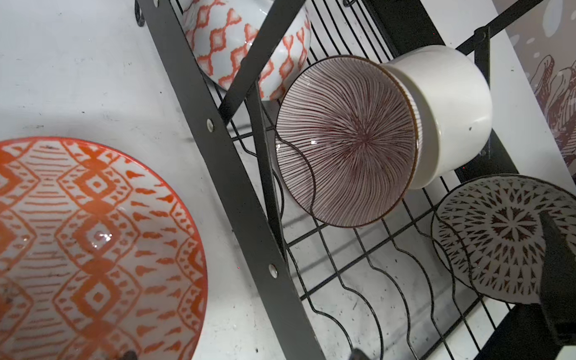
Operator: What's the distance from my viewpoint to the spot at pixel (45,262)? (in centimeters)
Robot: 12.3 centimeters.
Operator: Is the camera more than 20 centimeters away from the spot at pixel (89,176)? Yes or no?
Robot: No.
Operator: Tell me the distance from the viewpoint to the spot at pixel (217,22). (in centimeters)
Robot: 20.8 centimeters.
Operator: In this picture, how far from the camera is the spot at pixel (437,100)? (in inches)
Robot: 8.8 inches.
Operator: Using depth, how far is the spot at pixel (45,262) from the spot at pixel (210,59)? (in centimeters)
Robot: 17.0 centimeters.
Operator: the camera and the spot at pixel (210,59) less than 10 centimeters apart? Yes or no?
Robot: No.
